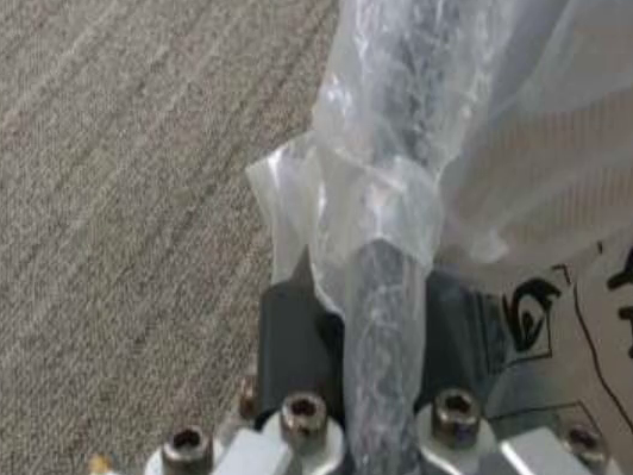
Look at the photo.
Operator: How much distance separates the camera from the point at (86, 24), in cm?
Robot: approx. 56.3 cm
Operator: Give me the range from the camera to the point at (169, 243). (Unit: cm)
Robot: approx. 46.3 cm
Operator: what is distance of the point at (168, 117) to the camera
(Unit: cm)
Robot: approx. 52.2 cm
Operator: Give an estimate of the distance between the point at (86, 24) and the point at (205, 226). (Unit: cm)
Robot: approx. 21.9 cm
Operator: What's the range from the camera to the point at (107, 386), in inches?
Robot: approx. 15.9 in
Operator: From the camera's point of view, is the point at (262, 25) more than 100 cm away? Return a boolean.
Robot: false
